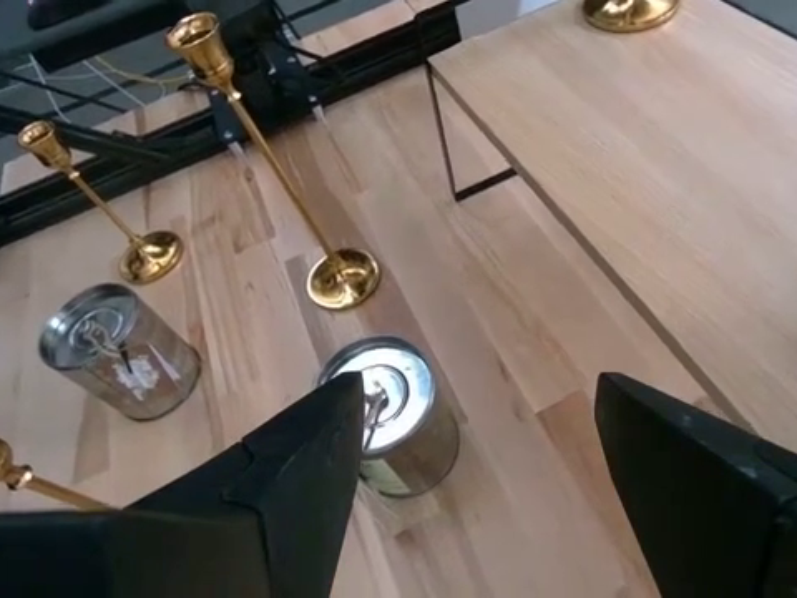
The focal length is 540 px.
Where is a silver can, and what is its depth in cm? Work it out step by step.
Pixel: (108, 346)
Edge pixels: (64, 305), (175, 407)
Span in the image = √((175 - 64)² + (407 - 305)²) = 151 px
Physical span ≈ 11.3 cm
Distance from the camera = focal length · physical span / span in the image = 540 · 11.3 / 151 = 40.4 cm
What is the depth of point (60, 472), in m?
0.430
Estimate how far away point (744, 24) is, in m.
0.354
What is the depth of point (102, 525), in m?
0.034
